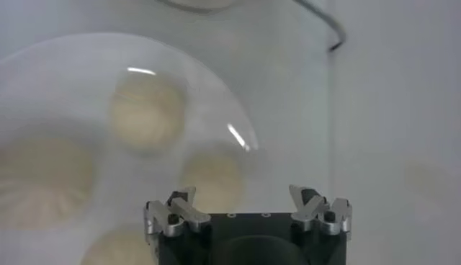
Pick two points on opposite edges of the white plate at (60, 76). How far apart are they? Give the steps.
Actual size ≈ 20.0 cm
Opposite edges: (128, 35), (128, 222)
Size in pixels = 222 − 35 = 187 px
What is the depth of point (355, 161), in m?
0.421
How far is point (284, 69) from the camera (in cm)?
40.9
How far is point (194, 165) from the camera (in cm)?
30.0
